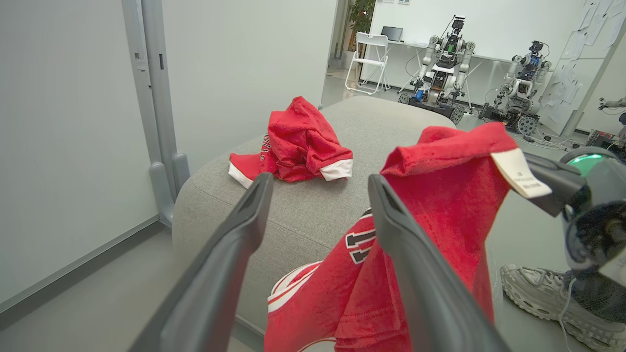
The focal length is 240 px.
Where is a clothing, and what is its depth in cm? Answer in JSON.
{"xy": [303, 154], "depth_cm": 38.1}
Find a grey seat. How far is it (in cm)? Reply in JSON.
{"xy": [318, 207], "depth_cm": 36.2}
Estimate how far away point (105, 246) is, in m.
0.556
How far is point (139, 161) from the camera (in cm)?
57.2
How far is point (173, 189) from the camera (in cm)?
67.5
